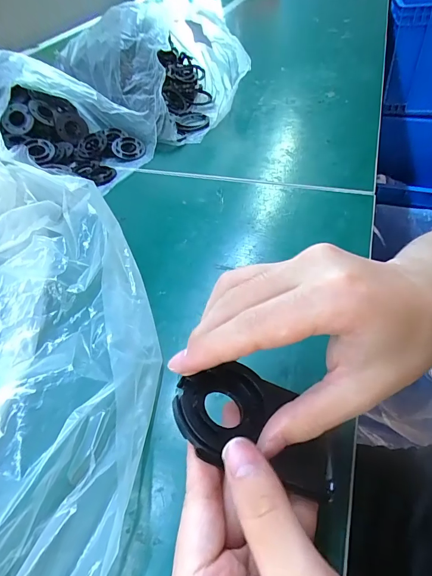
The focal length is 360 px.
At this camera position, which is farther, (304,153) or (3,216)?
(304,153)

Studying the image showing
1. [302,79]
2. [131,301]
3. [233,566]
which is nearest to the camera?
[233,566]

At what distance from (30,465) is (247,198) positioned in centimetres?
31.2

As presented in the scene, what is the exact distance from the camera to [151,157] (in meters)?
0.47

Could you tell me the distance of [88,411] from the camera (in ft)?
0.74

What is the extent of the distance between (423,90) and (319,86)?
0.68 metres

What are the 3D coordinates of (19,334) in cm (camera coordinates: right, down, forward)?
(-14.8, 3.5, 27.2)

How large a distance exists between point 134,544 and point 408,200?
89.9 cm

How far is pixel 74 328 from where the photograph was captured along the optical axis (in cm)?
28.9

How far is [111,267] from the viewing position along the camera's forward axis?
1.004 ft

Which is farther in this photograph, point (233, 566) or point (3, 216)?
point (3, 216)

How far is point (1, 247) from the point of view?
0.32m

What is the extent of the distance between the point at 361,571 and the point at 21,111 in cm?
67.1

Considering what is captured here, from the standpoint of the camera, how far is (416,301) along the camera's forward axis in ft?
0.53

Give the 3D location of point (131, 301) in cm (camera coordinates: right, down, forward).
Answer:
(-6.7, 1.0, 28.7)

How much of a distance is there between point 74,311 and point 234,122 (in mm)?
405

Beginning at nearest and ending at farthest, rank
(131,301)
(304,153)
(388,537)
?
(131,301) → (388,537) → (304,153)

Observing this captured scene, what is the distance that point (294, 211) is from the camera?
378 mm

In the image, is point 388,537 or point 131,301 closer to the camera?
point 131,301

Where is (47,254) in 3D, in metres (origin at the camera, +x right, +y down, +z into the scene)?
(-0.145, -0.029, 0.309)

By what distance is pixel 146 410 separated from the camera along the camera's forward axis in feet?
0.80

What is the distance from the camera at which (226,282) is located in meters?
0.18

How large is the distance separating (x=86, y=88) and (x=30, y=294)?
0.28m
